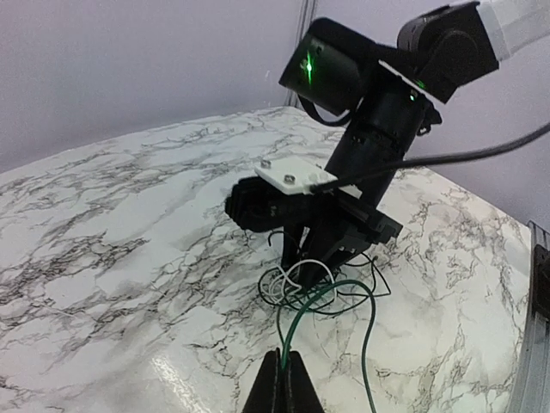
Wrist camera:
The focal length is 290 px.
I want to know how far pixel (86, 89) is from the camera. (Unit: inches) That's 16.6 in.
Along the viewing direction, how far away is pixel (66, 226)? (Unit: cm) 28.2 cm or so.
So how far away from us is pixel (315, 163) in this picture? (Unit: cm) That's 50.2 cm.
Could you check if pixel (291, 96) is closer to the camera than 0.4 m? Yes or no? No.
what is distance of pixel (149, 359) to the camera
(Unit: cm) It's about 18.7 cm away.
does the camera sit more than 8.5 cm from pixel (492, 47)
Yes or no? Yes.
